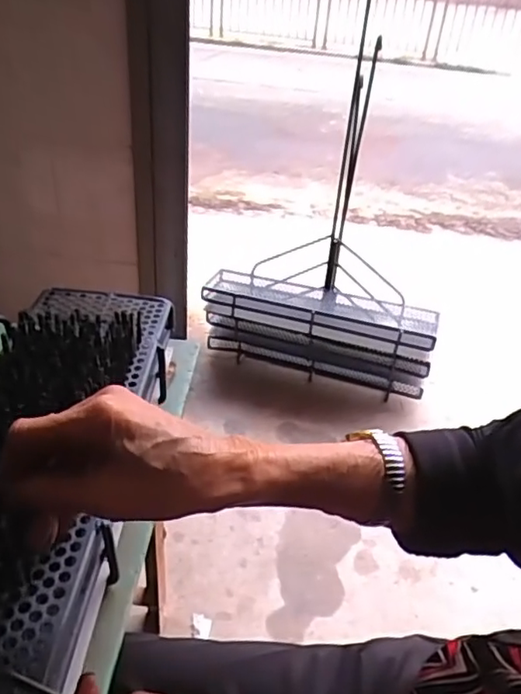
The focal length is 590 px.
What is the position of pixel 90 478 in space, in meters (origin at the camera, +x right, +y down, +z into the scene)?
(-0.091, 0.070, 0.313)

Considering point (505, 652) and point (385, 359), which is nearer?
point (505, 652)

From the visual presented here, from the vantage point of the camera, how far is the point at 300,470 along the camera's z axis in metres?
0.35

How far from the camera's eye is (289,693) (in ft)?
1.52

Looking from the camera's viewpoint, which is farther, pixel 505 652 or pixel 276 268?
pixel 276 268

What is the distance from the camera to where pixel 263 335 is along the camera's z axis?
165.8 centimetres

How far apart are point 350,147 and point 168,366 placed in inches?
35.71

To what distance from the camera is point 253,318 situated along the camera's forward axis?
5.333ft

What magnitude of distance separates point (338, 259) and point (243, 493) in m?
1.29

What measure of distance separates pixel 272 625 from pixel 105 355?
77.6 centimetres

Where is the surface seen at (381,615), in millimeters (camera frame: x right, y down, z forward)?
(233, 515, 1133)

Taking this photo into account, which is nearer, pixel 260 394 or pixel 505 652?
pixel 505 652

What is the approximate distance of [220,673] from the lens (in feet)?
1.60

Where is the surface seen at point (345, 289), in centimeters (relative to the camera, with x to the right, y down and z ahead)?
(23.0, -15.7, 161.2)

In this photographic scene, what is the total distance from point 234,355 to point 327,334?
0.34 m

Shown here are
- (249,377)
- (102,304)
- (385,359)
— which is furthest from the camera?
(249,377)

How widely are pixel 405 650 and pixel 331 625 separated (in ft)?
2.21

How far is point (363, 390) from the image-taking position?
1.65 metres

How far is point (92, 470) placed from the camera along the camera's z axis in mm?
319

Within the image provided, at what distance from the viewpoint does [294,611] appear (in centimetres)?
111.9

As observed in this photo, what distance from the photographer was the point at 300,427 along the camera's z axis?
153.7 centimetres

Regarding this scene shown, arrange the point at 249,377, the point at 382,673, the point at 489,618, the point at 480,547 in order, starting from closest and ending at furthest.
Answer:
the point at 480,547 < the point at 382,673 < the point at 489,618 < the point at 249,377

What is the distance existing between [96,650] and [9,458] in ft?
0.63
